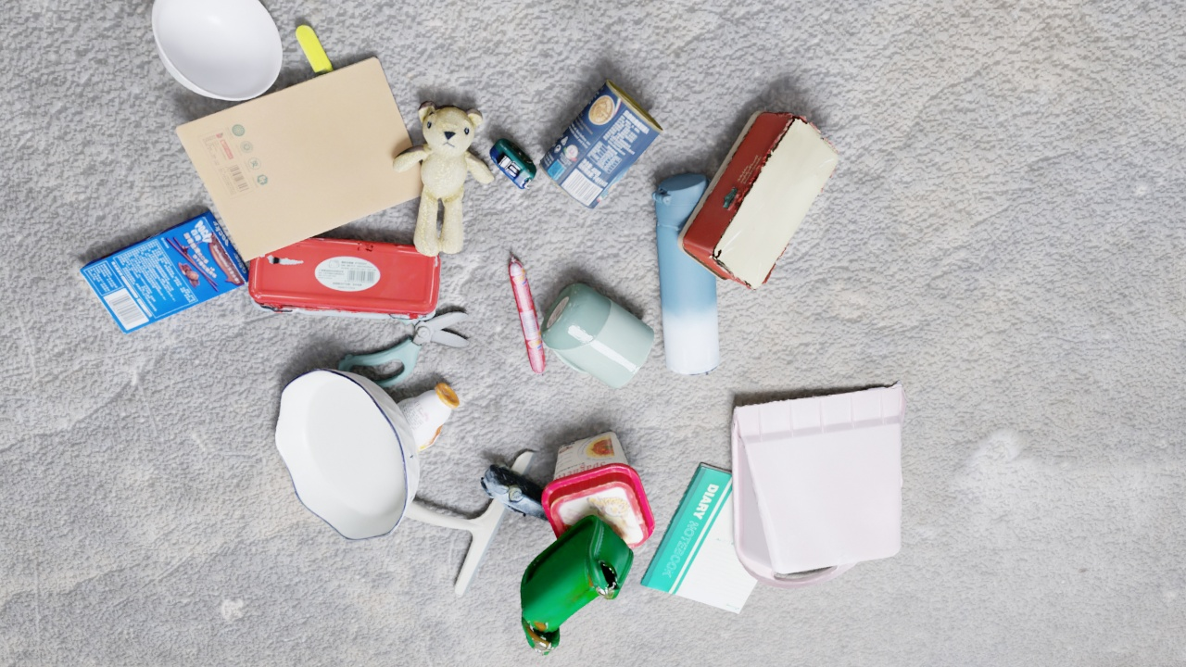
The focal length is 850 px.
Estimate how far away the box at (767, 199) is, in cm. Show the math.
Edges: (808, 121), (714, 275)
True span ≈ 18.2 cm
Span in pixels = √((808 − 714)² + (275 − 121)²) = 180 px
Depth = focal length × true span / span in pixels = 850 × 18.2 / 180 = 85.9 cm
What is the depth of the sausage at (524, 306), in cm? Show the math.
Edges: (513, 255), (541, 373)
True span ≈ 13.9 cm
Span in pixels = √((541 − 513)² + (373 − 255)²) = 121 px
Depth = focal length × true span / span in pixels = 850 × 13.9 / 121 = 97.6 cm
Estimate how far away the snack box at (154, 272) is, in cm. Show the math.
Edges: (101, 301), (232, 245)
True span ≈ 15.5 cm
Span in pixels = √((232 − 101)² + (301 − 245)²) = 142 px
Depth = focal length × true span / span in pixels = 850 × 15.5 / 142 = 92.8 cm
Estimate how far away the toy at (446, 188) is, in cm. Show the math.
Edges: (428, 101), (456, 253)
True span ≈ 15.9 cm
Span in pixels = √((456 − 428)² + (253 − 101)²) = 155 px
Depth = focal length × true span / span in pixels = 850 × 15.9 / 155 = 87.2 cm
